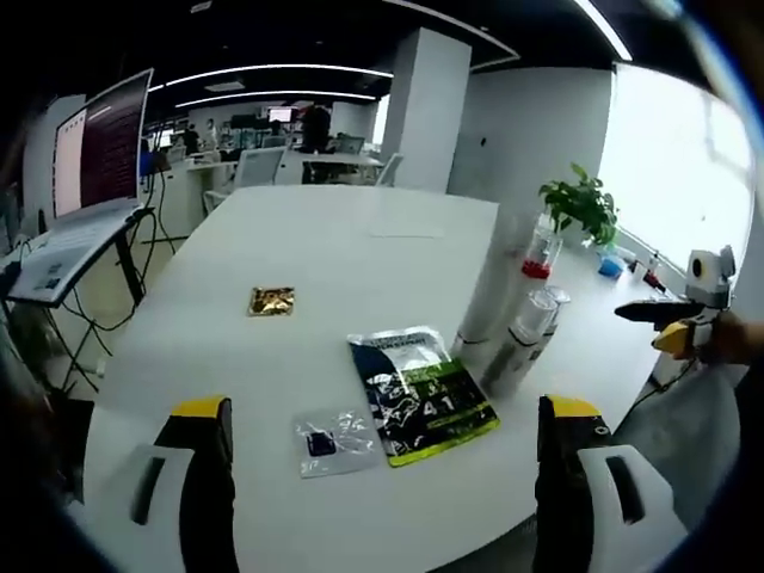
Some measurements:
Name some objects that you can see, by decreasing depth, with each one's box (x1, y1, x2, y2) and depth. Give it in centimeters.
- white office chair: [337, 136, 365, 155], 337.8 cm
- white office chair: [375, 153, 403, 186], 194.9 cm
- white office chair: [203, 147, 286, 214], 142.7 cm
- green potted plant: [538, 162, 617, 245], 73.0 cm
- gold foil packet: [247, 288, 295, 316], 32.4 cm
- black green snack pouch: [347, 327, 500, 467], 22.6 cm
- clear plastic bottle: [522, 215, 562, 279], 22.2 cm
- clear plastic bottle: [480, 288, 559, 395], 20.2 cm
- small clear plastic bag: [292, 409, 381, 479], 18.1 cm

